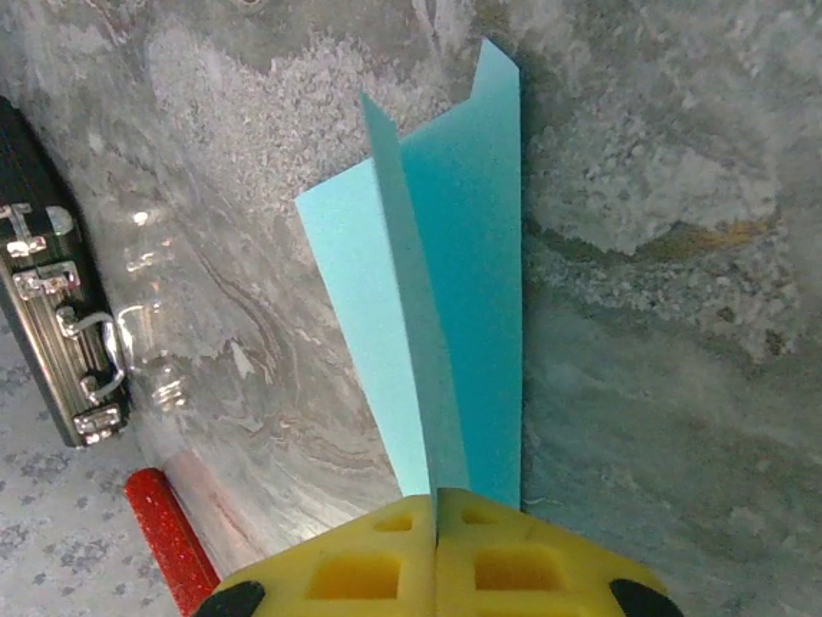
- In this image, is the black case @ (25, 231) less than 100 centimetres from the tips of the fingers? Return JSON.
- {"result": true}
